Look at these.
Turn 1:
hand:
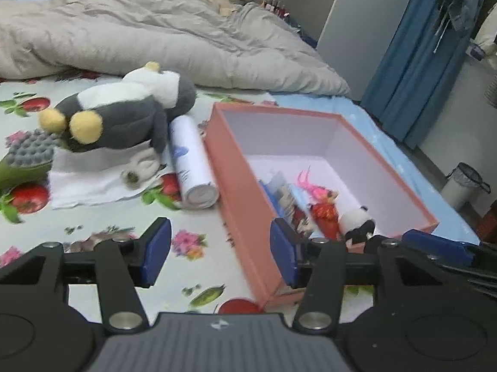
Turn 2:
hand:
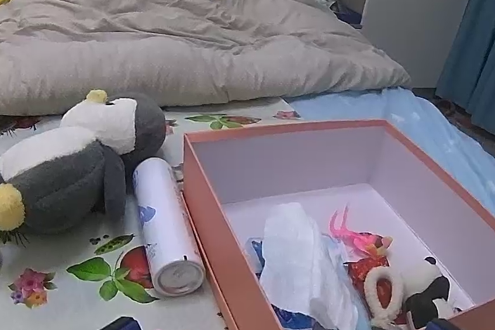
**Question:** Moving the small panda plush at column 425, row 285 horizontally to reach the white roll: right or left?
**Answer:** Left.

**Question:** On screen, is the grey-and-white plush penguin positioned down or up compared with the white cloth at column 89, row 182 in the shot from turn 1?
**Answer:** Up.

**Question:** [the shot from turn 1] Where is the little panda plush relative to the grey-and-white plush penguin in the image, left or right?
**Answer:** Right.

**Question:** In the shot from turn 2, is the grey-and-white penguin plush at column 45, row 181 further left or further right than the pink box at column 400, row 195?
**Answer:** Left.

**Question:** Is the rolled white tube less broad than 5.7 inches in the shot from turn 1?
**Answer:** Yes.

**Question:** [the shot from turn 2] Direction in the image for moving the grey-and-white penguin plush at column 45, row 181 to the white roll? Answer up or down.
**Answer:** Down.

